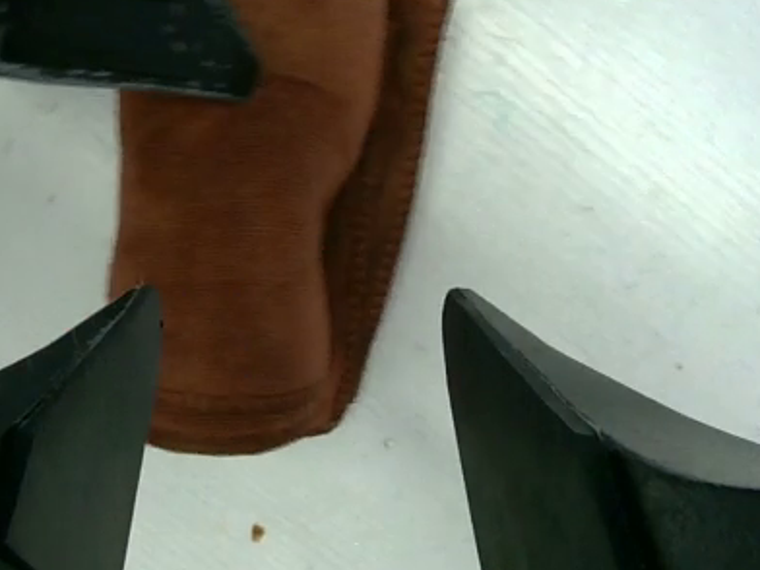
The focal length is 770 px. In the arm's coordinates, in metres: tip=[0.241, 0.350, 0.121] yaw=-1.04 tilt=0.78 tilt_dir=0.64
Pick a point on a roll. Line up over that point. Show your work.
Roll: at (254, 264)
Going straight down, the gripper lands at: (335, 240)
Gap right in the image ≈ -0.019 m
Gap up in the image ≈ -0.001 m
Image right, in the arm's axes = (cos(yaw), sin(yaw)) = (cos(-1.04), sin(-1.04)) = (0.506, -0.862)
Image up, in the arm's axes = (-sin(yaw), cos(yaw)) = (0.862, 0.506)
Move = gap right × image right + gap up × image up = -0.019 × (0.506, -0.862) + (-0.001) × (0.862, 0.506) = (-0.010, 0.016) m
Goal = tip + move = (0.241, 0.350) + (-0.010, 0.016) = (0.231, 0.366) m
Distance to move = √((-0.010)² + 0.016²) = 0.019 m
Lined up to begin with (within 0.02 m)? 0.019 < 0.02, so yes
